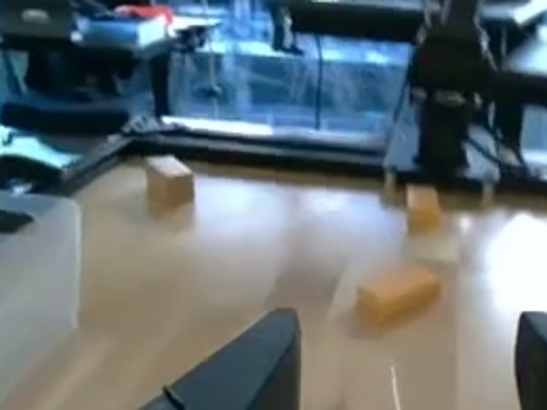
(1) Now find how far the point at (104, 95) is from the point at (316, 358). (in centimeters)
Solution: 266.8 cm
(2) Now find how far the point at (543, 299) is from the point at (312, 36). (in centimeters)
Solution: 87.7 cm
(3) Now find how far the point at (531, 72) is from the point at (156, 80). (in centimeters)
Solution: 176.1 cm
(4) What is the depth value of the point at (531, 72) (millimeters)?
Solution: 1042 mm
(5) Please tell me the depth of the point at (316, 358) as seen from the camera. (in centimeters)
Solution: 43.6 cm
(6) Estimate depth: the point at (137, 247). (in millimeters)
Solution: 600 mm
